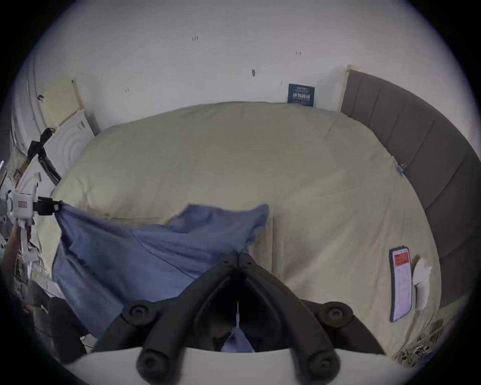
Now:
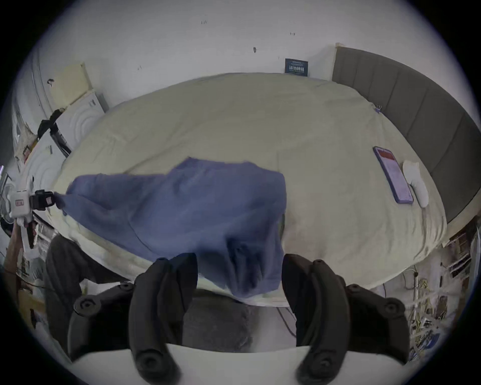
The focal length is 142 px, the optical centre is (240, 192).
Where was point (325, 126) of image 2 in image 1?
[341, 236]
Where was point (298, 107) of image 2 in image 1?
[309, 193]
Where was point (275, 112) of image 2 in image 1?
[276, 209]
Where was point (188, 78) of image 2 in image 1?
[178, 105]
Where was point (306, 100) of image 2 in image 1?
[319, 169]
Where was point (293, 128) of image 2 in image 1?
[298, 252]
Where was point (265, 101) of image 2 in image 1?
[263, 178]
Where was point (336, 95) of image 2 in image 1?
[353, 148]
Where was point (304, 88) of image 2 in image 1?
[314, 136]
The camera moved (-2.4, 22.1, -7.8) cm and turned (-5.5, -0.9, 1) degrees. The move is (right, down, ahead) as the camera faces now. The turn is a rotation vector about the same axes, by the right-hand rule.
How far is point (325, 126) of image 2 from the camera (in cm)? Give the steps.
Match in image 1: (341, 236)
Lens distortion: too large to triangulate
Depth by eye: about 29.0 cm
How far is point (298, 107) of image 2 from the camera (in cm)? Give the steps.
Match in image 1: (309, 193)
Lens distortion: too large to triangulate
Depth by eye: about 34.6 cm
